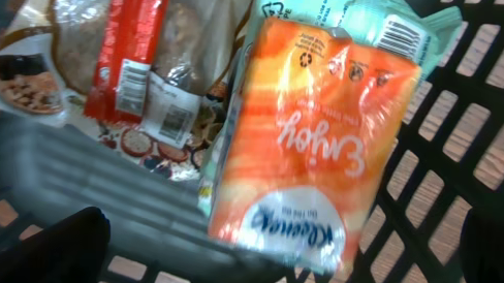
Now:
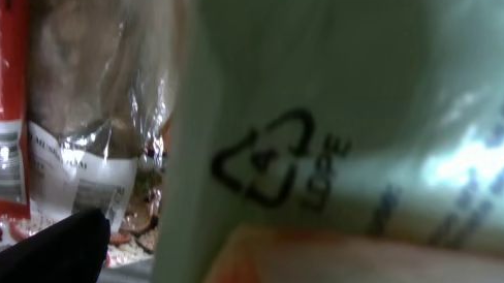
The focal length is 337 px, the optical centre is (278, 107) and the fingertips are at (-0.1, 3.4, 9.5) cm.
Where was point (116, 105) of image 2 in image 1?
[195, 64]
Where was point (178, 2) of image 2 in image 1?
[231, 12]
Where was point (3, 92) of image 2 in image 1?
[148, 48]
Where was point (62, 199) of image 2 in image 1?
[158, 117]
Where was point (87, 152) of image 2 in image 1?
[178, 87]
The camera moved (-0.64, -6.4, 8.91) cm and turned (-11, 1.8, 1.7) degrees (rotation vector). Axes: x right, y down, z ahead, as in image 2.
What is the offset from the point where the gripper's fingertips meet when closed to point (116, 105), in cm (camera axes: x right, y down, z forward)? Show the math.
In image 1: (195, 64)
Lens distortion: small
Corrected for the turn = (195, 64) rotated by (11, -1.8, -1.7) degrees = (177, -2)
Shift in y = -2 − 105 = -107 px
Pixels from centre = -2 − 107 = -109 px
Depth = (focal length × move down − pixels from centre × move ahead) ÷ shift = (337 × (-6.4) − (-109) × 8.91) ÷ (-107) = (-2156.8 − (-971.19)) ÷ (-107) = -1185.61 ÷ (-107) = 11.1 cm
Right of the camera = (x − centre x) × depth ÷ focal length = (116 − 278) × 11.1 ÷ 337 = -5.3 cm
Down from the camera = (y − centre y) × depth ÷ focal length = (105 − 107) × 11.1 ÷ 337 = -0.1 cm
Offset = (right, down, depth) − fingertips = (-5.3, -0.1, 11.1) − (-0.1, 3.4, 9.5) = (-5.2, -3.5, 1.6) cm
Is that point where the fingertips would close? no
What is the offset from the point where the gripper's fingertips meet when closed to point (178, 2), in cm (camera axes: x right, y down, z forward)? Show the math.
In image 1: (231, 12)
Lens distortion: small
Corrected for the turn = (231, 12) rotated by (11, -1.8, -1.7) degrees = (212, -62)
Shift in y = -62 − 2 = -64 px
Pixels from centre = -62 − 107 = -169 px
Depth = (focal length × move down − pixels from centre × move ahead) ÷ shift = (337 × (-6.4) − (-169) × 8.91) ÷ (-64) = (-2156.8 − (-1505.79)) ÷ (-64) = -651.01 ÷ (-64) = 10.2 cm
Right of the camera = (x − centre x) × depth ÷ focal length = (178 − 278) × 10.2 ÷ 337 = -3.0 cm
Down from the camera = (y − centre y) × depth ÷ focal length = (2 − 107) × 10.2 ÷ 337 = -3.2 cm
Offset = (right, down, depth) − fingertips = (-3.0, -3.2, 10.2) − (-0.1, 3.4, 9.5) = (-2.9, -6.6, 0.7) cm
Is that point where the fingertips would close? no
